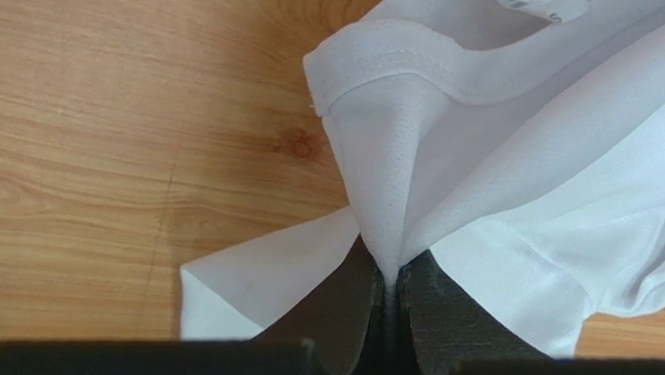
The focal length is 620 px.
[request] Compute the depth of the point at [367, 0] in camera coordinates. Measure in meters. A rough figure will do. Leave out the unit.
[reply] 0.20
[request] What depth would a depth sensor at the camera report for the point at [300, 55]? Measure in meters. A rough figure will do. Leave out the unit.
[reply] 0.21
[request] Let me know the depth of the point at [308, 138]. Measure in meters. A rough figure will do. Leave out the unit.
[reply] 0.22
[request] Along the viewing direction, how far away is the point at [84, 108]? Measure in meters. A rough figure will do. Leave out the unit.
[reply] 0.20
